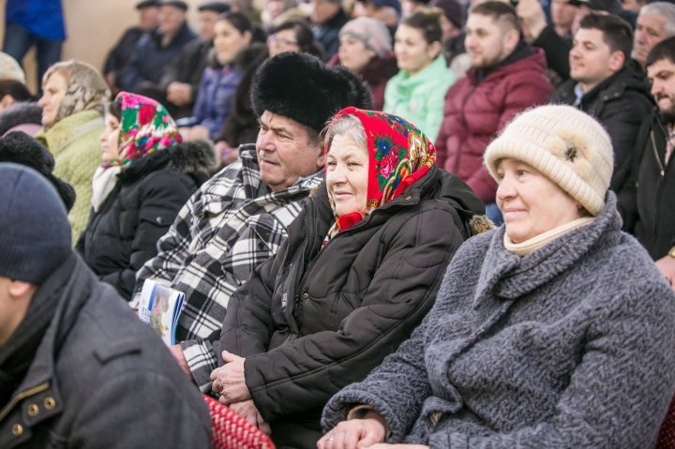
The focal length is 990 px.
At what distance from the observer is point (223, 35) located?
8.48 m

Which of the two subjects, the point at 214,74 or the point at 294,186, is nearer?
the point at 294,186

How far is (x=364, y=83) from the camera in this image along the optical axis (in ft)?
14.3

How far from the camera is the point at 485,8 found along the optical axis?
21.4 ft

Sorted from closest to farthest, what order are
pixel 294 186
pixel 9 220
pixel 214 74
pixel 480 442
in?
1. pixel 9 220
2. pixel 480 442
3. pixel 294 186
4. pixel 214 74

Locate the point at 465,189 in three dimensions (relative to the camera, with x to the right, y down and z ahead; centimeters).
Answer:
(44, -12, 343)

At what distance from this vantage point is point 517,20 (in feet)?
21.3

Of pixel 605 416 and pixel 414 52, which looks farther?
pixel 414 52

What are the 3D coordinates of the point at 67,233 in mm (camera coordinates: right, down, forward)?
(-591, 21, 2180)

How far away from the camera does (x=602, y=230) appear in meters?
2.61

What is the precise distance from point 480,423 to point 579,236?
1.86ft

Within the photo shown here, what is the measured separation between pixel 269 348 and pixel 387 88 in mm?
4031

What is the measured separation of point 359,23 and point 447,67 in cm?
76

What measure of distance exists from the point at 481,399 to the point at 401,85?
15.2ft

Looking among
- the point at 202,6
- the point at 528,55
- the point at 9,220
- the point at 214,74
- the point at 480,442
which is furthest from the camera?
the point at 202,6

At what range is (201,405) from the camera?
2.27m

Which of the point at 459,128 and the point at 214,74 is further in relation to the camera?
the point at 214,74

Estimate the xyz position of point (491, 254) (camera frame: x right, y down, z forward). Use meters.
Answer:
(0.44, 0.09, 2.82)

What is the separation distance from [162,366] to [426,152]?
5.30 feet

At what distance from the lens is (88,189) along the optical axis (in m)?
5.66

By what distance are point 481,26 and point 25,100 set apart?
3.11 m

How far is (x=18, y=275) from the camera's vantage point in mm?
2117

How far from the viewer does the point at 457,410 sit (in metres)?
2.72
